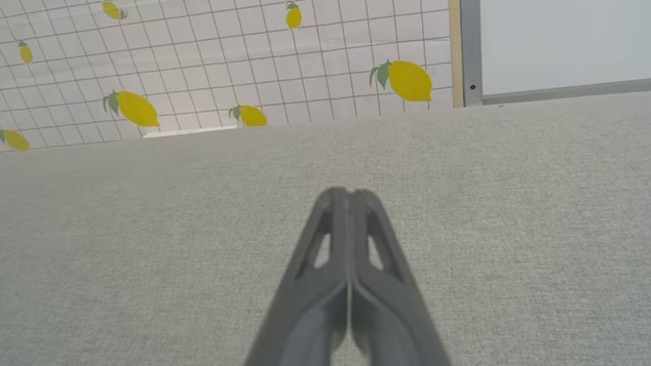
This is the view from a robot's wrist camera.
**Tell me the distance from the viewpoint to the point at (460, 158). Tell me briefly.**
The camera is 38.6 cm from the point at (460, 158).

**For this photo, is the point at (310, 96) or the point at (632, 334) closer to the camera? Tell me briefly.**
Looks like the point at (632, 334).

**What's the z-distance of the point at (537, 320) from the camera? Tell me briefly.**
Its depth is about 24.4 cm.

